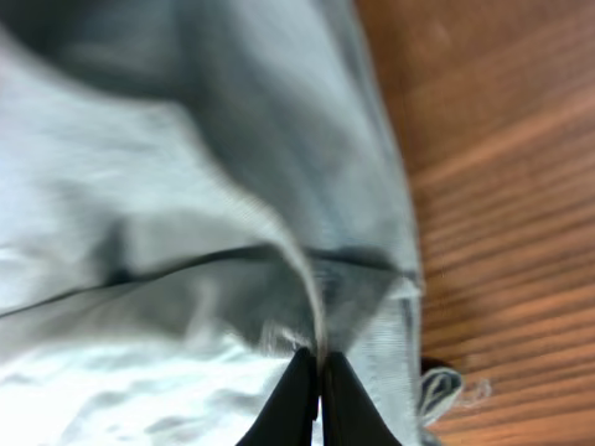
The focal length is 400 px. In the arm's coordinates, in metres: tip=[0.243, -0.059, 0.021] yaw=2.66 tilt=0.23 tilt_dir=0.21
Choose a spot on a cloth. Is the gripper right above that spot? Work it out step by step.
Cloth: pixel (171, 231)
Spot straight below the gripper: (335, 288)
Offset right in the image ≈ -0.052 m
Offset up in the image ≈ 0.012 m
Image right, in the arm's axes = (cos(yaw), sin(yaw)) = (cos(2.66), sin(2.66)) = (-0.886, 0.463)
Image up, in the arm's axes = (-sin(yaw), cos(yaw)) = (-0.463, -0.886)
Move = offset right × image right + offset up × image up = -0.052 × (-0.886, 0.463) + 0.012 × (-0.463, -0.886) = (0.041, -0.035) m
Target = tip + move = (0.243, -0.059) + (0.041, -0.035) = (0.284, -0.094) m
Distance to move = √(0.041² + (-0.035)²) = 0.054 m
Lined up (within 0.02 m)? 0.054 ≥ 0.02, so no
